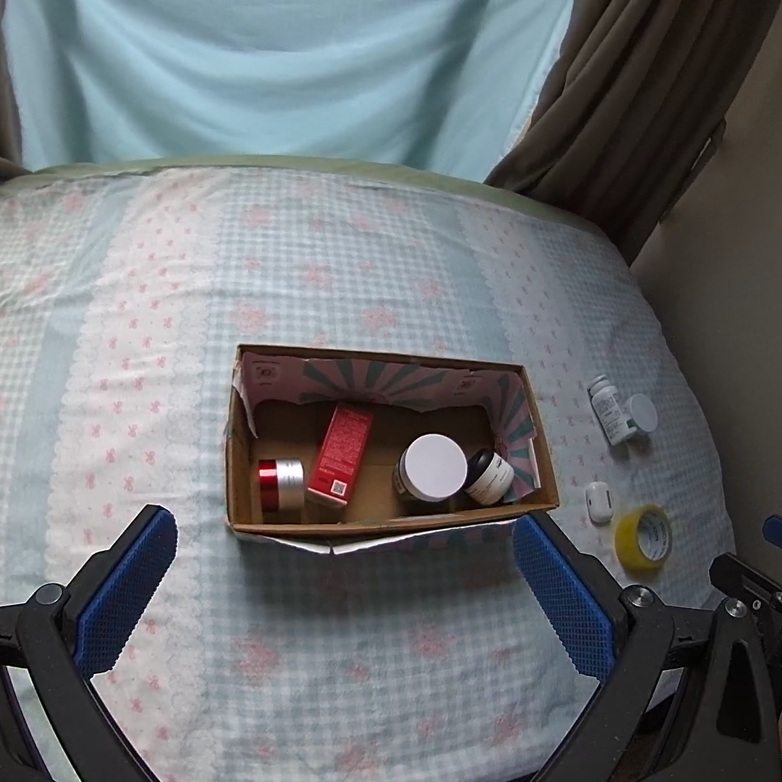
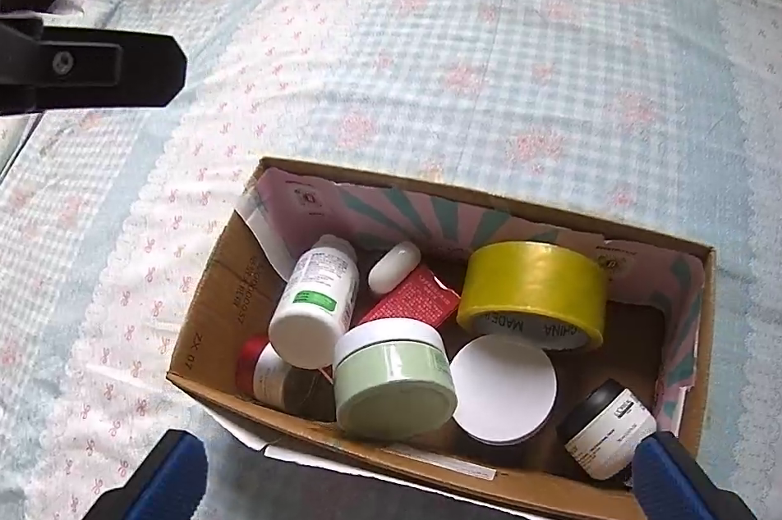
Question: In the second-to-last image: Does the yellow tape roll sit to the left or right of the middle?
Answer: right

